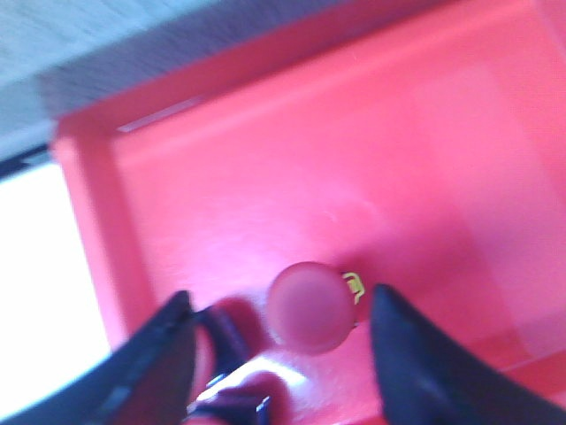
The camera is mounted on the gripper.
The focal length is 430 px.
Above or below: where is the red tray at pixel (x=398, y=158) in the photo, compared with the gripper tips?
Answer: above
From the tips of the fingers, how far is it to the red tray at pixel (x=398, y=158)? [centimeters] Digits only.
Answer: 17.4
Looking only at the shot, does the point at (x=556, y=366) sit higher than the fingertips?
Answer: no
